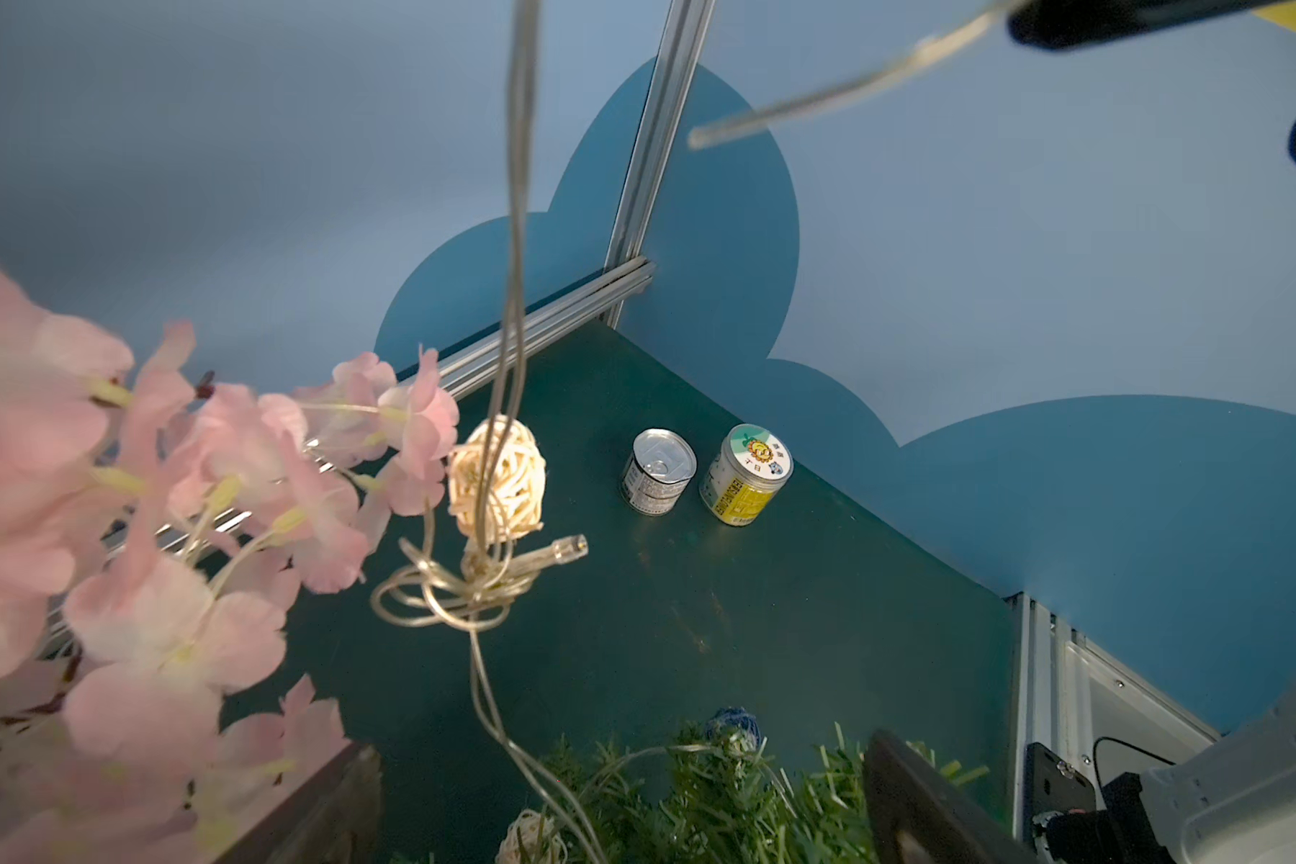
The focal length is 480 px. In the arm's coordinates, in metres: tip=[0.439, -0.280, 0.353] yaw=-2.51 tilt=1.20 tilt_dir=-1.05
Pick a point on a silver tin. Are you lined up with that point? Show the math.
Silver tin: pixel (659, 473)
Where the gripper would land if it went straight down: (496, 860)
Error right in the image ~ 0.123 m
Error up in the image ~ 0.316 m
Image right, in the arm's axes = (cos(yaw), sin(yaw)) = (cos(-2.51), sin(-2.51)) = (-0.807, -0.590)
Image up, in the arm's axes = (-sin(yaw), cos(yaw)) = (0.590, -0.807)
Move = error right * image right + error up * image up = 0.123 * (-0.807, -0.590) + 0.316 * (0.590, -0.807) = (0.087, -0.328) m
New position = tip + move = (0.439, -0.280) + (0.087, -0.328) = (0.526, -0.608) m
Distance to move = sqrt(0.087**2 + (-0.328)**2) = 0.339 m
Lined up (within 0.02 m)? 0.339 >= 0.02, so no
